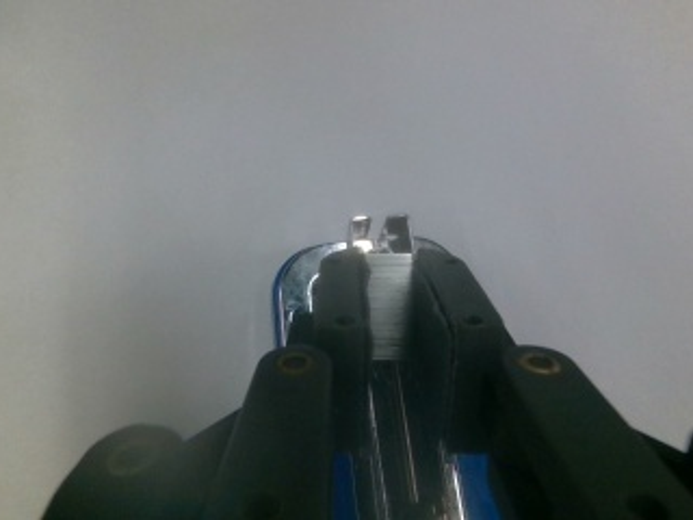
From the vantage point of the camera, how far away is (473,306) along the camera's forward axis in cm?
7.8

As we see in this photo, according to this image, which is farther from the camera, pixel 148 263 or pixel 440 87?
pixel 440 87

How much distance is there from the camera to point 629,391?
0.141 m

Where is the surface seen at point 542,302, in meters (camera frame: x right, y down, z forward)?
(0.062, 0.013, 0.149)

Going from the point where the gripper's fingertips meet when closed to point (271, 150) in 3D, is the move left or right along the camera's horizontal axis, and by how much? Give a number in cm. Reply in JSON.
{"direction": "left", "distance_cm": 3.5}

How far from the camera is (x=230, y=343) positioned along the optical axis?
0.140m

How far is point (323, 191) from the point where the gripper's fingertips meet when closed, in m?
0.058

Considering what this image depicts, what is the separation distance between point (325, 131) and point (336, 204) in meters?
0.030

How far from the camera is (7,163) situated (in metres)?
0.159

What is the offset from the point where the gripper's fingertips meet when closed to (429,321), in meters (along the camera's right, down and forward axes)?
(0.006, 0.005, -0.029)

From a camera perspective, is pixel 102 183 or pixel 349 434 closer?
pixel 349 434

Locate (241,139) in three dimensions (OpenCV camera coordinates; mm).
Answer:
(-37, -42, 166)

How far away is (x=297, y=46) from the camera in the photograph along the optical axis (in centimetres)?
18.2

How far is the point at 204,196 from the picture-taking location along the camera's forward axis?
0.157 metres

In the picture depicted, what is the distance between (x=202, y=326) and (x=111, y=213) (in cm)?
5.0

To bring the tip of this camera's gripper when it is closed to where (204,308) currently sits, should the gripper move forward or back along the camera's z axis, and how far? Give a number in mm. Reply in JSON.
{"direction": "forward", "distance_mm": 31}

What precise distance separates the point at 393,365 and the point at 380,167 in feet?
0.288

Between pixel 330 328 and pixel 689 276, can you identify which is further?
pixel 689 276

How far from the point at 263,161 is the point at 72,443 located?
10.3 cm

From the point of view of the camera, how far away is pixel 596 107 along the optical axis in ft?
0.582

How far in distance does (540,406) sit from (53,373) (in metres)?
0.134

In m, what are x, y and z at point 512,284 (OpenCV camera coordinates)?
(0.053, 0.008, 0.151)

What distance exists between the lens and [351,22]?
187mm

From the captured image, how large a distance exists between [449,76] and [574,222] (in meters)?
0.072

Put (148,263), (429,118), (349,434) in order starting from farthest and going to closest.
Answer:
(429,118), (148,263), (349,434)

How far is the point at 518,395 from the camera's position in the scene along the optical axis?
2.42 inches

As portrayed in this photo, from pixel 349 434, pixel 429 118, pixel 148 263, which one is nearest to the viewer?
pixel 349 434
